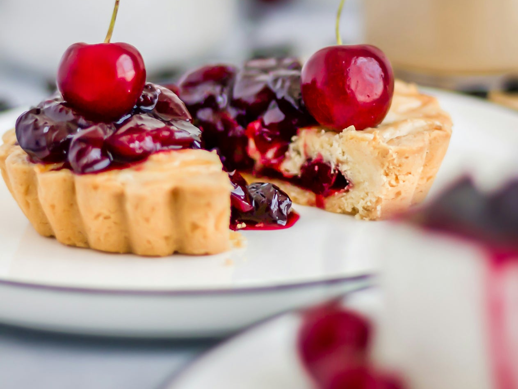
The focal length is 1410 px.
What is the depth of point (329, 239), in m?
0.355
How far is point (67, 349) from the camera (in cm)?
31.5
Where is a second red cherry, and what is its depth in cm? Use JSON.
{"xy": [101, 67], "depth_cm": 34.7}
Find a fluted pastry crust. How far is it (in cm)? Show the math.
Location: (375, 157)
Opposite edges: (249, 179), (451, 127)
Size in the image = sqrt((451 - 249)^2 + (179 - 127)^2) = 209 px
Actual size ≈ 5.5 cm
Distance = focal length * actual size / size in the image = 1410 * 5.5 / 209 = 37.1 cm
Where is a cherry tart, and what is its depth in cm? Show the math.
Location: (313, 149)
Opposite edges: (179, 95), (435, 173)
Size in the image = sqrt((435 - 179)^2 + (173 - 95)^2) = 268 px
Actual size ≈ 7.3 cm
Distance = focal length * actual size / size in the image = 1410 * 7.3 / 268 = 38.4 cm
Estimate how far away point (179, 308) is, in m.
0.306
